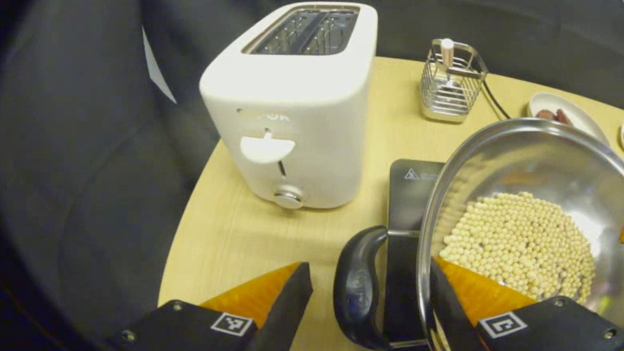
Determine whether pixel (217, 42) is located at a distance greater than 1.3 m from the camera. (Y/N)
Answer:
N
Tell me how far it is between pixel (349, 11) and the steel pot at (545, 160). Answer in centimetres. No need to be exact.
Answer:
~29 cm
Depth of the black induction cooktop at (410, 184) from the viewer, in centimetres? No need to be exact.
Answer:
~24 cm
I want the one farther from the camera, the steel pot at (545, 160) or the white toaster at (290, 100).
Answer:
the steel pot
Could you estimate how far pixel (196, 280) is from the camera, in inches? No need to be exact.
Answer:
~10 in
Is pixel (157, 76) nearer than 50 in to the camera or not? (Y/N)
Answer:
Y
